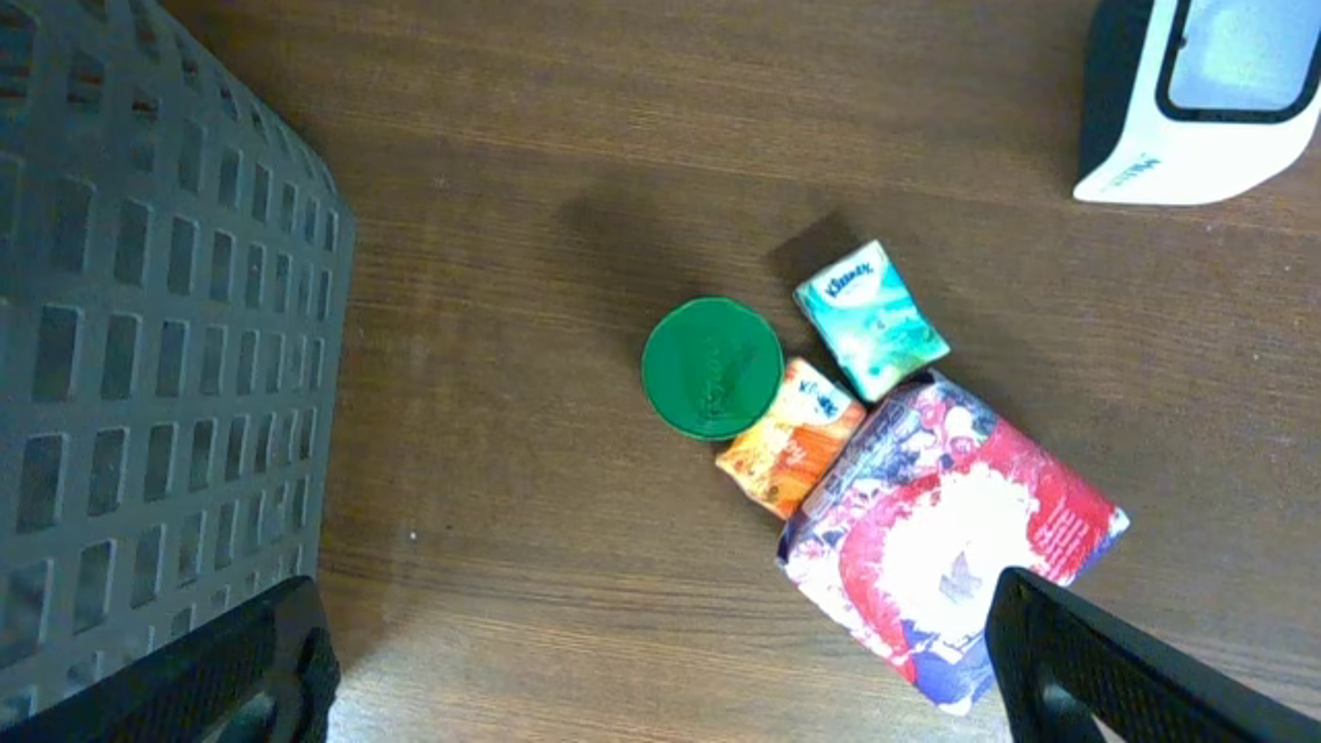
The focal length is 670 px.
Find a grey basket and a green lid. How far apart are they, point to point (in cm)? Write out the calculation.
Grey basket: pixel (145, 372), depth ≈ 23.1 cm
Green lid: pixel (713, 368), depth ≈ 31.0 cm
Gap across the image ≈ 20.3 cm
Depth gap = 31.0 - 23.1 = 7.9 cm
Straight-line distance = √(gap across the image² + depth gap²) = √(20.3² + 7.9²) = 21.8 cm
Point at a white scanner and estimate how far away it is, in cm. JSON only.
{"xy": [1208, 93], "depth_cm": 31.9}
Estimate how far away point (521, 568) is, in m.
0.394
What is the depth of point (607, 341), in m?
0.395
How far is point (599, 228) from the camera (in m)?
0.397
